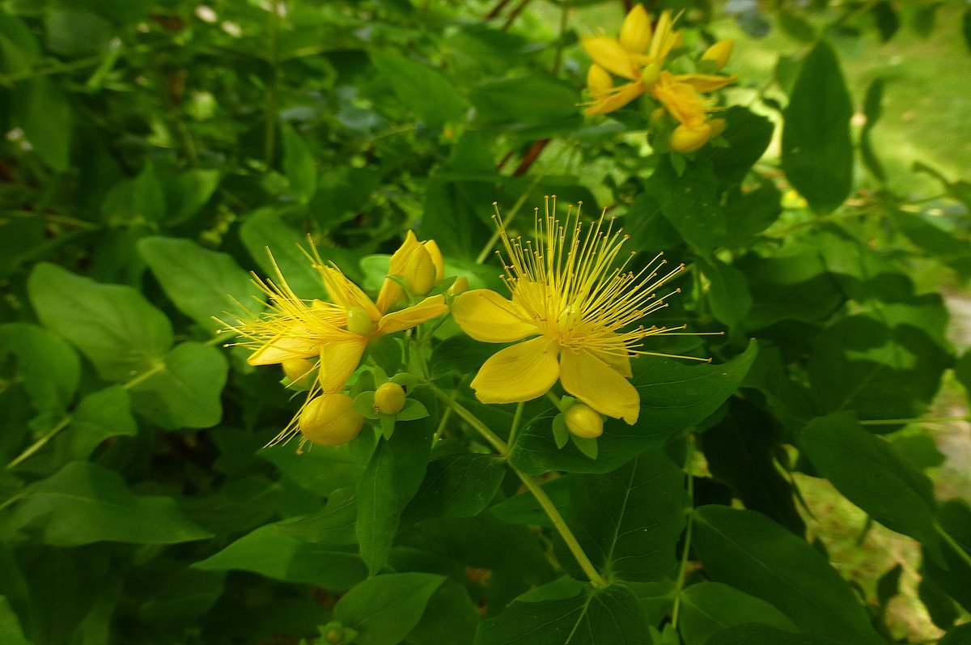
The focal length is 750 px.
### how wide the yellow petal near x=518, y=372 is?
around 0.7 cm

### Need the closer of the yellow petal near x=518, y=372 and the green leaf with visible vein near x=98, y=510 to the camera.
the yellow petal

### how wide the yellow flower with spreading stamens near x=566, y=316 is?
around 3.2 cm

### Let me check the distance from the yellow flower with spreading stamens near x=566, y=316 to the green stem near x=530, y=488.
around 2.4 cm

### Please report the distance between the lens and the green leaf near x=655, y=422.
around 9.8 cm

